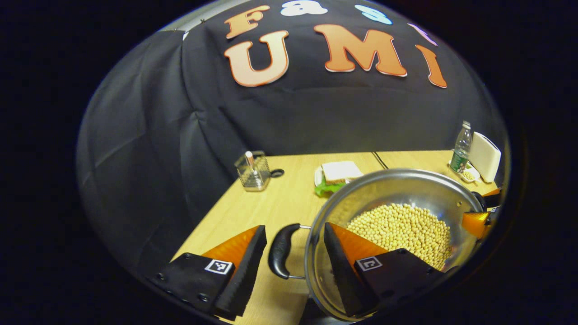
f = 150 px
**Question:** What's the extra depth of point [233, 233] beyond point [359, 237], in centimetres?
**Answer:** 21.0 centimeters.

**Question:** From this vantage point, how far off is point [296, 92], in centimetres?
**Answer:** 51.2 centimeters.

**Question:** i need the depth for point [182, 167]
(in centimetres)
**Answer:** 58.1 centimeters.

**Question:** What is the depth value of point [330, 141], in centimetres?
**Answer:** 61.8 centimeters.

